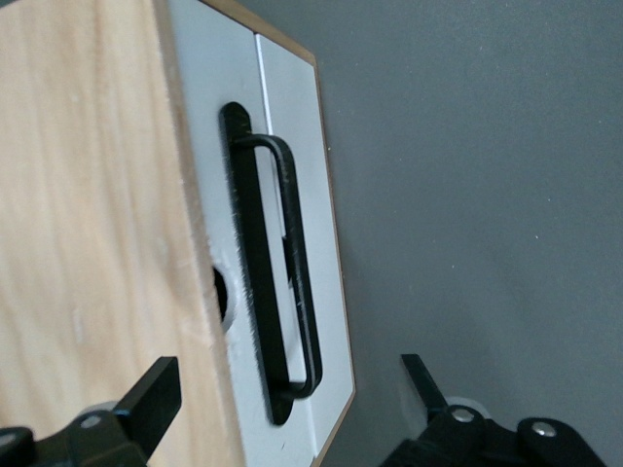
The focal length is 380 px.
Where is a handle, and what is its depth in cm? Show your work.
Location: (284, 389)
Edge pixels: (256, 134), (294, 399)
Size in the image = sqrt((294 - 256)^2 + (399 - 134)^2) = 268 px
Real size: about 17.1 cm
Distance from the camera = focal length * real size / size in the image = 380 * 17.1 / 268 = 24.2 cm
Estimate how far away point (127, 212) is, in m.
0.200
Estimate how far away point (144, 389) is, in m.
0.124
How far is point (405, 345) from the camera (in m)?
0.379
